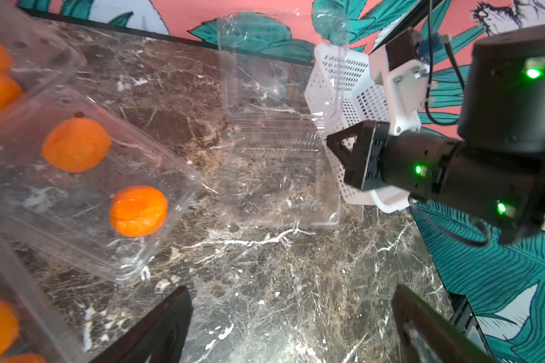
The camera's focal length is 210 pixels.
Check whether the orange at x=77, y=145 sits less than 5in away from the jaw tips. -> no
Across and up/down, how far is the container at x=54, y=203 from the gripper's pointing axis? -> left by 267mm, then down by 41mm
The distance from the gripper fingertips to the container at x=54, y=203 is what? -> about 302mm
